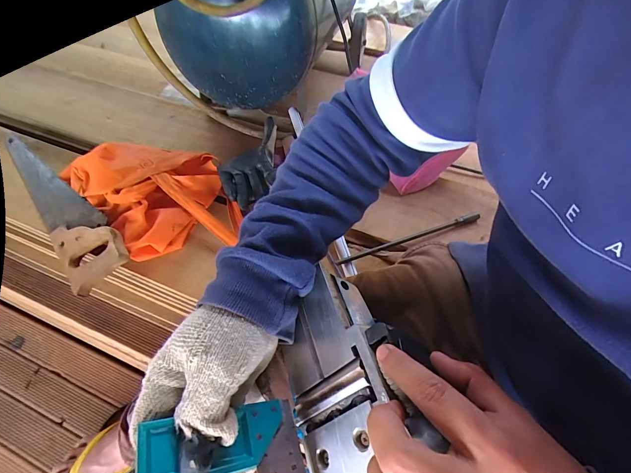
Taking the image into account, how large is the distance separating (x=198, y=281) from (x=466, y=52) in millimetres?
476

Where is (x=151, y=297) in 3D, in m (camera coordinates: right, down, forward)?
(-0.296, 0.110, 0.591)

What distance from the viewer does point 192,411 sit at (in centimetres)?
21.0

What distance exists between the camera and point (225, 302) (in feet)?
0.807

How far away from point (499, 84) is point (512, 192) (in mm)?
74

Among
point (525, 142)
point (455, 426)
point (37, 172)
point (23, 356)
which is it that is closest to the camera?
point (455, 426)

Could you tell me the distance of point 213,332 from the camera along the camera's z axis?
0.761ft

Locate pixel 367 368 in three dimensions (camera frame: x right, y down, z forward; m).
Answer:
(0.036, 0.092, 0.233)

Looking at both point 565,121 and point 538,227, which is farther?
point 538,227

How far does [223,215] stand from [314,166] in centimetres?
38.2

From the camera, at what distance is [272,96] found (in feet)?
2.131

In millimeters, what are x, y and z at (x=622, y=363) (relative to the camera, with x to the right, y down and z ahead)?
(169, 70, 188)

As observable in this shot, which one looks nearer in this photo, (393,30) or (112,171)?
(112,171)

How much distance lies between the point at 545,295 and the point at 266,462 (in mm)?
227

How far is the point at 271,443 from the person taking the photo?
0.242 metres

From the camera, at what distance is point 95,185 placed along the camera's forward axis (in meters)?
0.587

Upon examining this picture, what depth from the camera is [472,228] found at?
1.951 feet

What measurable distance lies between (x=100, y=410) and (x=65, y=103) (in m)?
0.753

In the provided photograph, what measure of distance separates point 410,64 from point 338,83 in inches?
36.99

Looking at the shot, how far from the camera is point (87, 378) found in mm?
728

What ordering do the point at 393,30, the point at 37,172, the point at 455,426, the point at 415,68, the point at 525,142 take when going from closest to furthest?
the point at 455,426, the point at 525,142, the point at 415,68, the point at 37,172, the point at 393,30

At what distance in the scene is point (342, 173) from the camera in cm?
31.2

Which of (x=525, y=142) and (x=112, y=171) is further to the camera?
(x=112, y=171)
